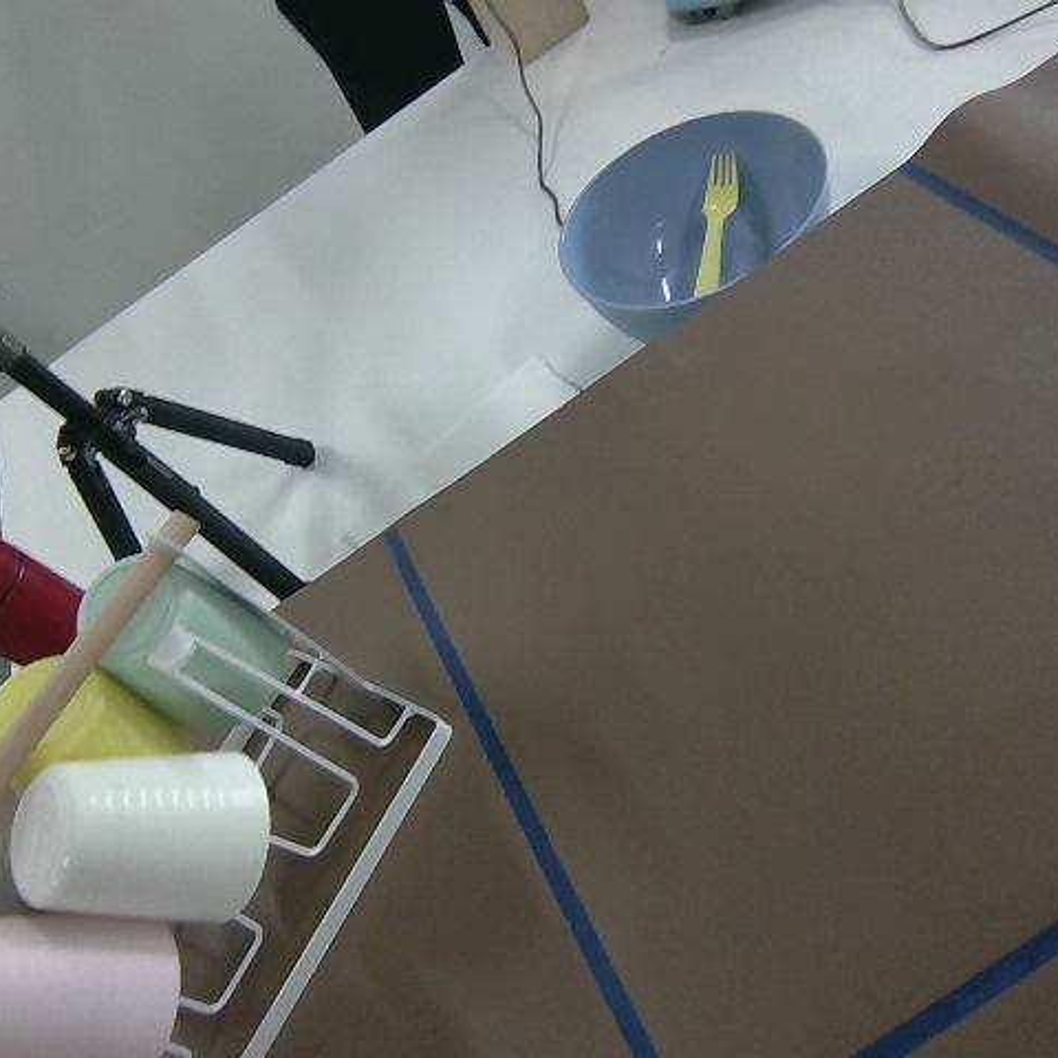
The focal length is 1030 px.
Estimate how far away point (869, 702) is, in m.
0.457
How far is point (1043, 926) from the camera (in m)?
0.383
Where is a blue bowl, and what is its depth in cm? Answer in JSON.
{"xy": [631, 236], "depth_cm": 76.3}
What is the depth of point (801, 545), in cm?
51.4
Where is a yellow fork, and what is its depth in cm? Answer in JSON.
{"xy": [724, 188], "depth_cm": 75.7}
